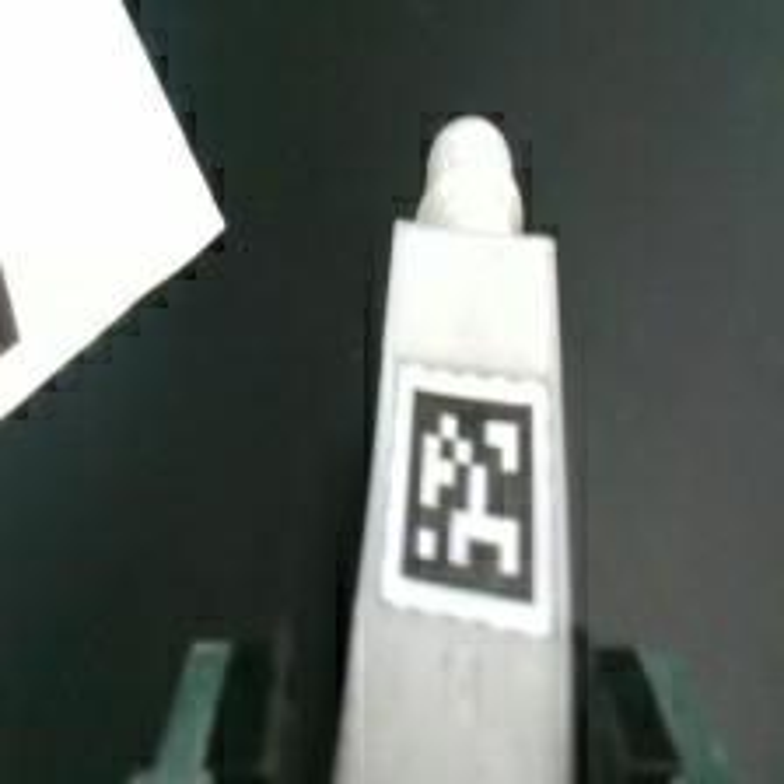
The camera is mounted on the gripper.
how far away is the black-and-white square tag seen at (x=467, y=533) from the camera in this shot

8.3 cm

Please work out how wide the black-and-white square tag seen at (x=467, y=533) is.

2.4 cm

